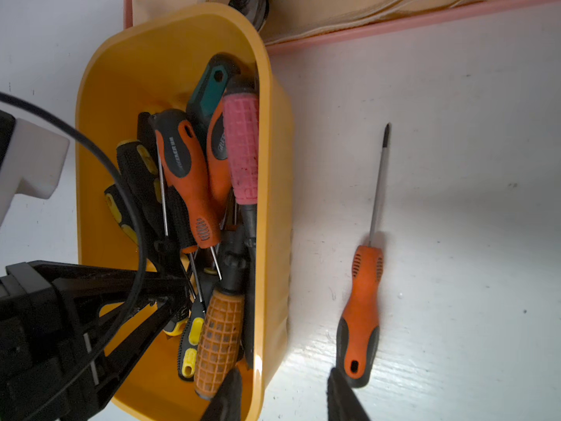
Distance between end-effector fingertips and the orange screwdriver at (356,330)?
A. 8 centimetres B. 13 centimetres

A. 8 centimetres

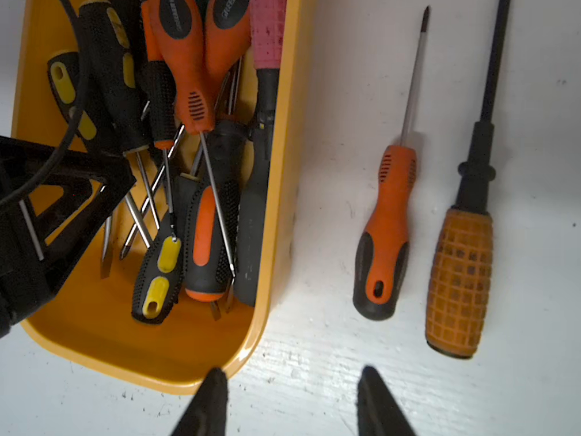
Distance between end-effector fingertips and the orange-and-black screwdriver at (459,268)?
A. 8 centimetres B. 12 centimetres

B. 12 centimetres

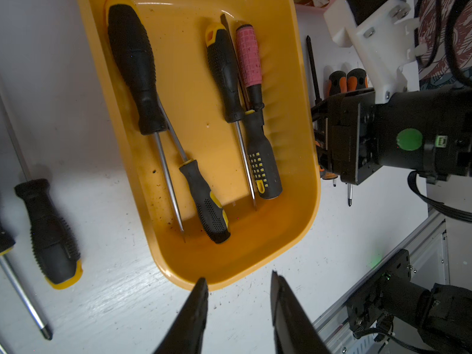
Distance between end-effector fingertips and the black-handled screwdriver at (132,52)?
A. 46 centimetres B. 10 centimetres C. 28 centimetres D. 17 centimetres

D. 17 centimetres

